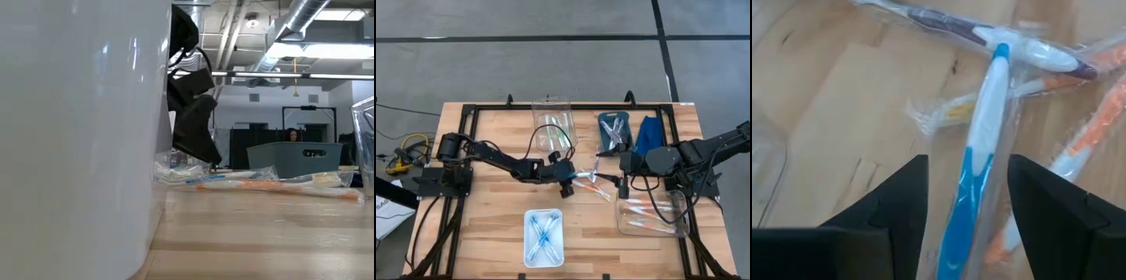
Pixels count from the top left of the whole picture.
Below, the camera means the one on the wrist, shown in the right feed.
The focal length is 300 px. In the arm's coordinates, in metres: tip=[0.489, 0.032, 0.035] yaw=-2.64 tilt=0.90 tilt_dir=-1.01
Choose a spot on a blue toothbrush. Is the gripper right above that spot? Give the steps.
Blue toothbrush: pixel (978, 147)
Going straight down, the gripper lands at: (974, 187)
Offset right in the picture: about 0.003 m
Offset up in the picture: about 0.018 m
Picture right, in the arm's axes = (cos(yaw), sin(yaw)) = (cos(-2.64), sin(-2.64)) = (-0.877, -0.481)
Picture up, in the arm's axes = (-sin(yaw), cos(yaw)) = (0.481, -0.877)
Move = offset right * picture right + offset up * picture up = 0.003 * (-0.877, -0.481) + 0.018 * (0.481, -0.877) = (0.006, -0.017) m
New position = tip + move = (0.489, 0.032) + (0.006, -0.017) = (0.495, 0.015) m
Length of the move = sqrt(0.006^2 + (-0.017)^2) = 0.018 m
Lined up (within 0.02 m)? 0.018 < 0.02, so yes
